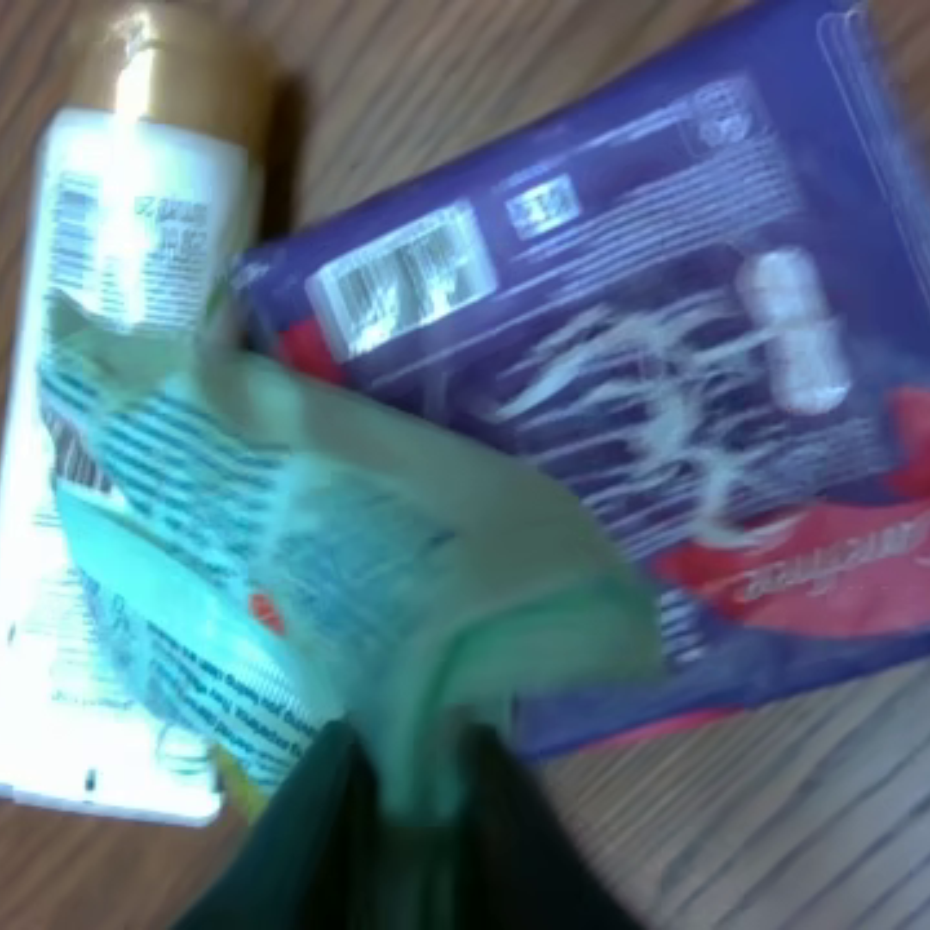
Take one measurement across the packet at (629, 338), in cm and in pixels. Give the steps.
True span ≈ 13.0 cm
Endpoints: (538, 122), (781, 695)
Span in pixels = √((781 - 538)² + (695 - 122)²) = 622 px
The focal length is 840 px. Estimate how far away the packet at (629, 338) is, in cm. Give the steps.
Depth = focal length · true span / span in pixels = 840 · 13.0 / 622 = 17.6 cm
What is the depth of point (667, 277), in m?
0.17
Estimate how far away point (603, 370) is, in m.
0.17
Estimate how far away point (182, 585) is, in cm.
12.1
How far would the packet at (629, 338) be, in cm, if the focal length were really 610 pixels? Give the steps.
Depth = focal length · true span / span in pixels = 610 · 13.0 / 622 = 12.7 cm
